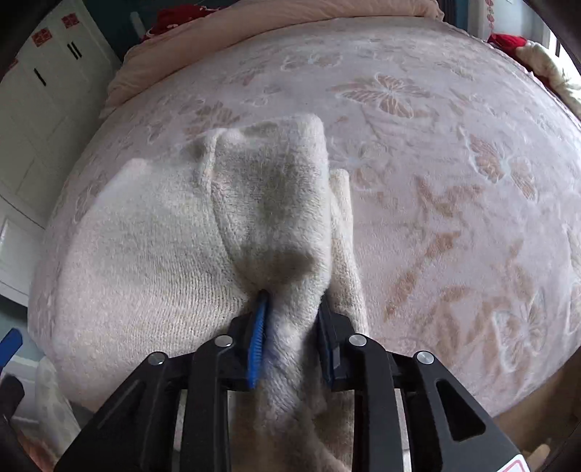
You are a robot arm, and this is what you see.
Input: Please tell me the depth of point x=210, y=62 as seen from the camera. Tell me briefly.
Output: Point x=210, y=62 has a depth from the camera of 47.9 centimeters.
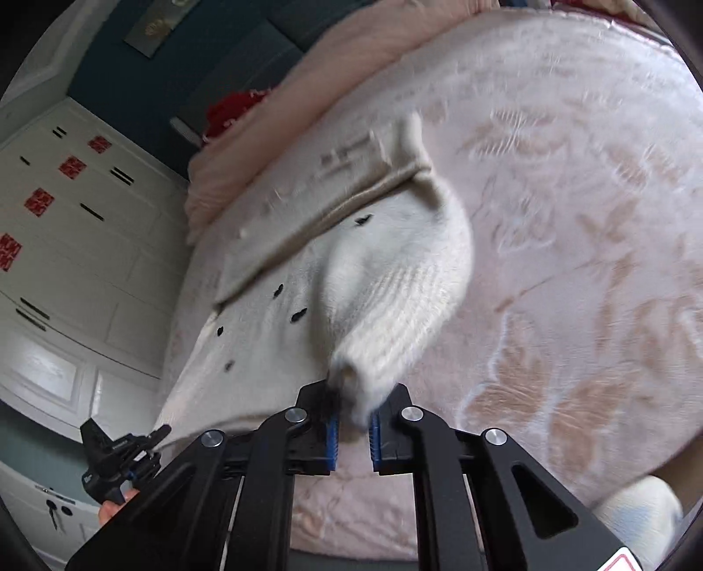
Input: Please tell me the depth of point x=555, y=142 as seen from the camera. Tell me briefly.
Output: Point x=555, y=142 has a depth from the camera of 20.4 centimeters.
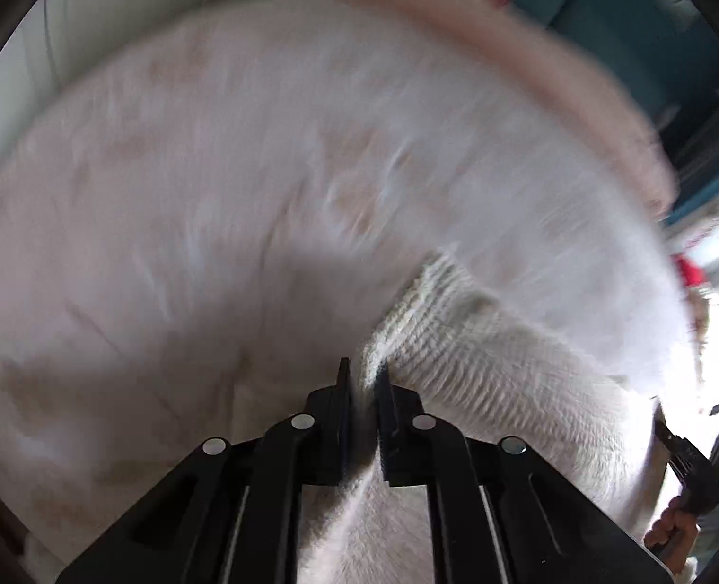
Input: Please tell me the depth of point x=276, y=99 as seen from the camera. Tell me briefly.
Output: Point x=276, y=99 has a depth from the camera of 19.9 centimeters.
